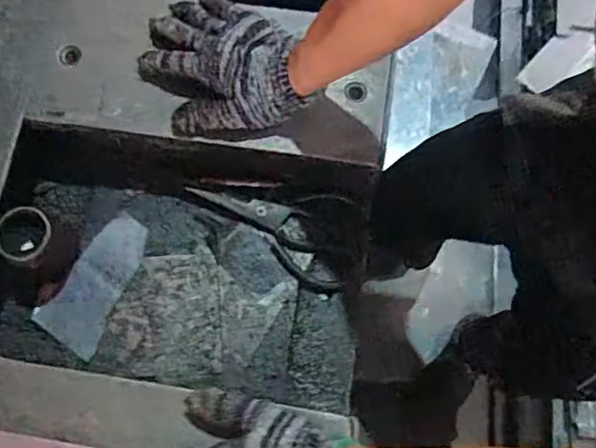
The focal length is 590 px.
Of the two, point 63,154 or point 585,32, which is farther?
point 585,32

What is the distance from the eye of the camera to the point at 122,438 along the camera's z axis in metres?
0.504

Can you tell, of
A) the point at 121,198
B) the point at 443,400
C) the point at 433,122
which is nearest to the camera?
the point at 121,198

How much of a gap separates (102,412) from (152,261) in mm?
174

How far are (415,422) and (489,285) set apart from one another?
35.4 cm

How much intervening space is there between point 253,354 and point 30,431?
22.0 centimetres

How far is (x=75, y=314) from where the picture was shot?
0.609m

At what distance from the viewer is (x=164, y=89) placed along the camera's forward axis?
1.963ft

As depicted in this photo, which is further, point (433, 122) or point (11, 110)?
point (433, 122)

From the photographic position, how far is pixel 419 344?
4.442ft

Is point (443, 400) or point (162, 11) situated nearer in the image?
point (162, 11)

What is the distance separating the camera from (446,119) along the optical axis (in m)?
1.525

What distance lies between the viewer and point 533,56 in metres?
1.417

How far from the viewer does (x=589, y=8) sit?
1.444m

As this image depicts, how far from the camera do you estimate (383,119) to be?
60.5cm

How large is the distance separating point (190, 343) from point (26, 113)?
0.291 m

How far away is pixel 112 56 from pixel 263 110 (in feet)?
0.598

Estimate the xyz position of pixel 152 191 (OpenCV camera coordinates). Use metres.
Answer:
(-0.164, -0.037, 0.653)

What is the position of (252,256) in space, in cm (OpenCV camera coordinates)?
(-5.0, 3.5, 63.5)

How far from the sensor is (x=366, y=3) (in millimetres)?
434

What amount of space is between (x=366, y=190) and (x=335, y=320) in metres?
0.145

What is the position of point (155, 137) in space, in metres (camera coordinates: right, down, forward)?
(-0.147, -0.090, 0.597)

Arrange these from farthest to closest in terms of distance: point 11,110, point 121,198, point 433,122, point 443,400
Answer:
point 433,122, point 443,400, point 121,198, point 11,110
